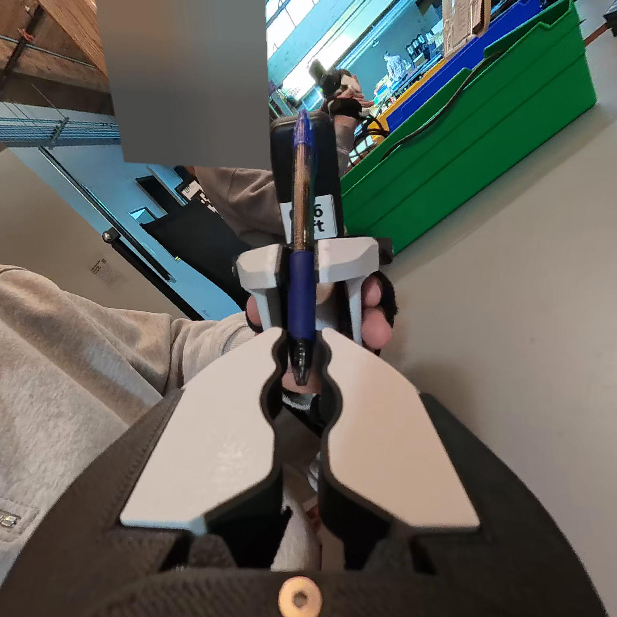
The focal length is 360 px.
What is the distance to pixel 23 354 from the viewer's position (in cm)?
28.4

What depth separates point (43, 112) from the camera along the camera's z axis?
4.335 m

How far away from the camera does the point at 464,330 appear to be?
10.18 inches

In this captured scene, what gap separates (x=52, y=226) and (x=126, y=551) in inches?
190.29

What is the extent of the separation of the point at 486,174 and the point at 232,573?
0.482 meters

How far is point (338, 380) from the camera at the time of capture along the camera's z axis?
0.325 feet

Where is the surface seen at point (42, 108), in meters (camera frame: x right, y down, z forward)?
(-3.009, -2.200, 4.333)

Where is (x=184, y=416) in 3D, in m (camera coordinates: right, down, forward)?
(-0.030, 0.027, 0.084)

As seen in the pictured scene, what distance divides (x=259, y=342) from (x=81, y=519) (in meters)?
0.067

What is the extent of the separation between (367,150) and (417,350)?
0.926 metres

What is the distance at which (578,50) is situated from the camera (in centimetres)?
38.9

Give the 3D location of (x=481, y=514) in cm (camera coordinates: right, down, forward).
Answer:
(3.2, 3.9, 6.3)

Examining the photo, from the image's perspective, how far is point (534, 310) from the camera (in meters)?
0.226

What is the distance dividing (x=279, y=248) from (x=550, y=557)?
121 mm

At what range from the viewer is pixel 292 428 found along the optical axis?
327 mm

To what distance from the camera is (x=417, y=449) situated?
3.02 inches

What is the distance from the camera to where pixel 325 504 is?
0.072 m
